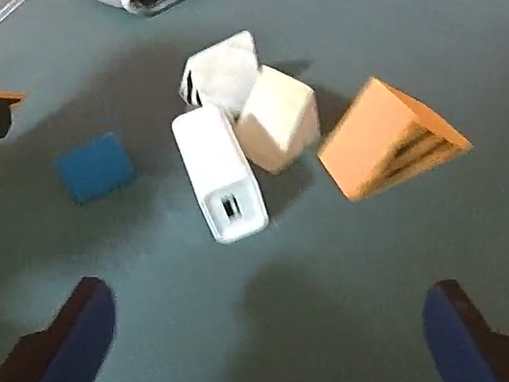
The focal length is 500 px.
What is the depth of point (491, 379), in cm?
7.0
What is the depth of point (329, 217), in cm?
18.3
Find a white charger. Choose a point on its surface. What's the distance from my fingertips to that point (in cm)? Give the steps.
Where the fingertips would meet: at (272, 288), depth ≈ 12.9 cm
White charger: at (222, 186), depth ≈ 16.5 cm
Forward = object depth - fingertip depth = 16.5 - 12.9 = 3.6 cm
Right of the fingertips ≈ -1.6 cm
Down from the fingertips ≈ -2.5 cm
Distance = sqrt(forward^2 + right^2 + down^2) = sqrt(3.6^2 + (-1.6)^2 + (-2.5)^2) = 4.7 cm
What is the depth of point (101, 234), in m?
0.196
